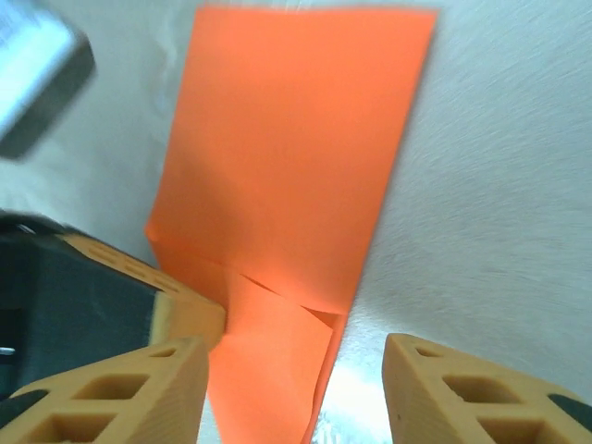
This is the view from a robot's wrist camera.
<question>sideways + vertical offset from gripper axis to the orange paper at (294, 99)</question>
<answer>left by 1 millimeter, up by 52 millimeters</answer>
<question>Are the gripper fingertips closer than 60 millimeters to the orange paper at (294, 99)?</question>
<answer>nope</answer>
